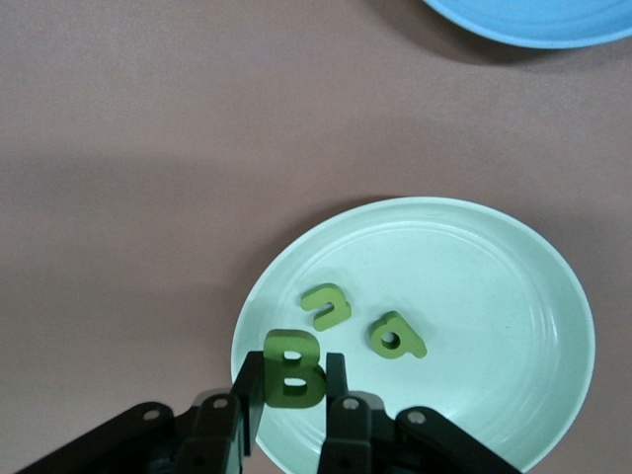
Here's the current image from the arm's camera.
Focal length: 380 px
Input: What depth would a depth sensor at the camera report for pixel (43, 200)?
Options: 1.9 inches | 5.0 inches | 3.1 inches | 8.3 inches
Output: 8.3 inches
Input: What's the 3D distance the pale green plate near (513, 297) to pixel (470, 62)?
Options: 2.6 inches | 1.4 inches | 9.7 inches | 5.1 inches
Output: 5.1 inches
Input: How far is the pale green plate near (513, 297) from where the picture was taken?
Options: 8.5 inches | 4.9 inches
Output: 8.5 inches
